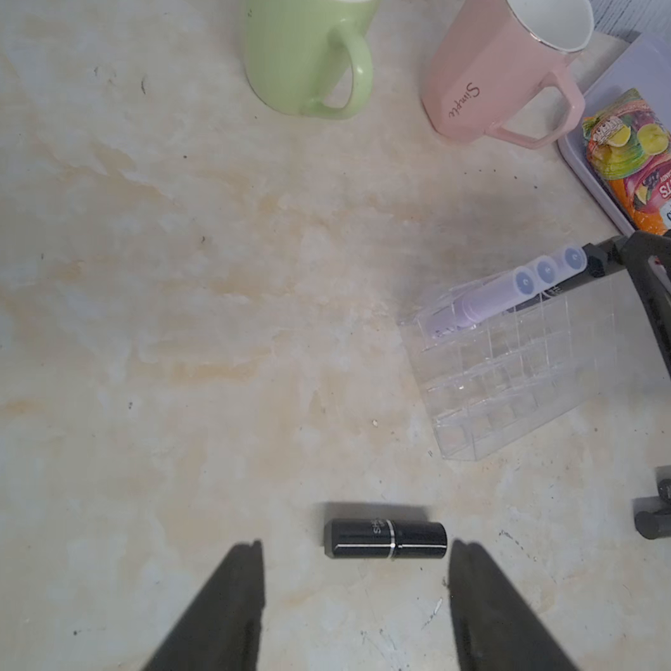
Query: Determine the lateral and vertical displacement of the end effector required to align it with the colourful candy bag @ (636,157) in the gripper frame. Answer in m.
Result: 0.269 m to the right; 0.031 m up
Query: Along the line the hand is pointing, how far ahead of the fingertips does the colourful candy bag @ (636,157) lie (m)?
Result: 0.348 m
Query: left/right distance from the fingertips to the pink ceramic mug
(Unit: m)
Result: 0.108 m to the right
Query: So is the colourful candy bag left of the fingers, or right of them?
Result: right
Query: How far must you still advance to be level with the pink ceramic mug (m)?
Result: 0.241 m
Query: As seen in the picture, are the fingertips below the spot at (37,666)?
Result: no
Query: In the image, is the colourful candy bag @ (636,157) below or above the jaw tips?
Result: above
